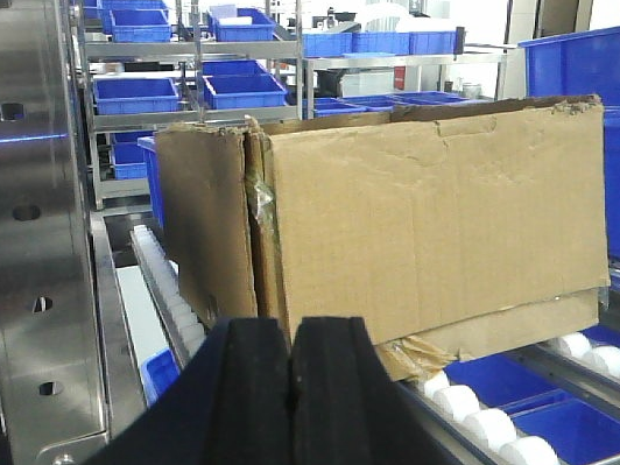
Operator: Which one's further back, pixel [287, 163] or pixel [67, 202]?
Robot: Farther: pixel [287, 163]
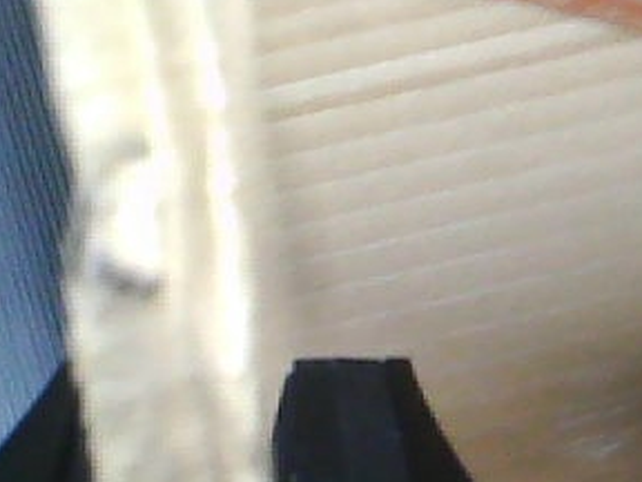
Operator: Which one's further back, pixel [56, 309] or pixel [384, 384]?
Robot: Farther: pixel [56, 309]
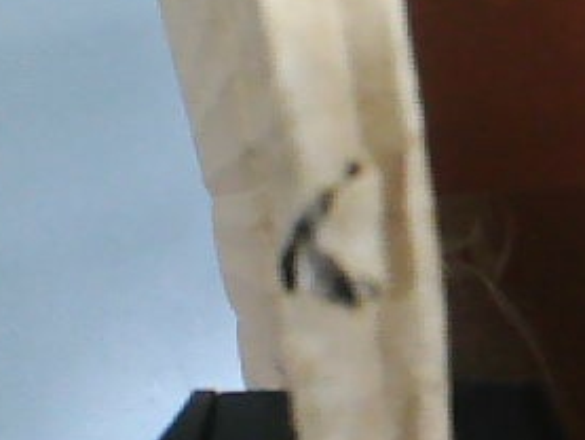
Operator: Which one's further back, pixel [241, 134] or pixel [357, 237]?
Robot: Farther: pixel [241, 134]
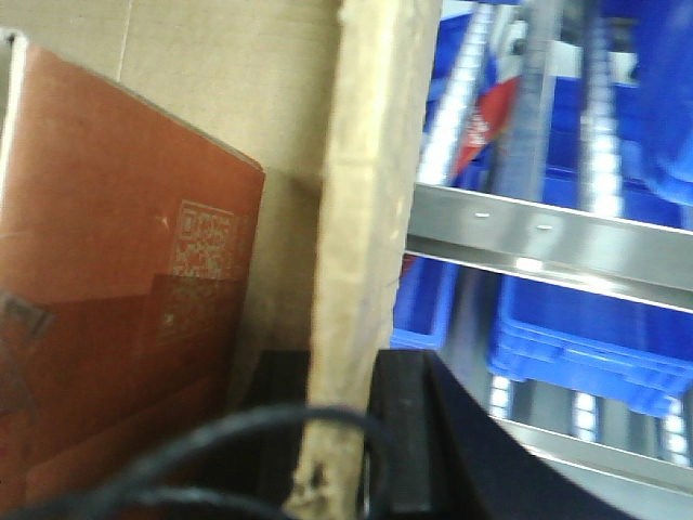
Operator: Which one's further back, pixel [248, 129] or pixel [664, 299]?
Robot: Farther: pixel [664, 299]
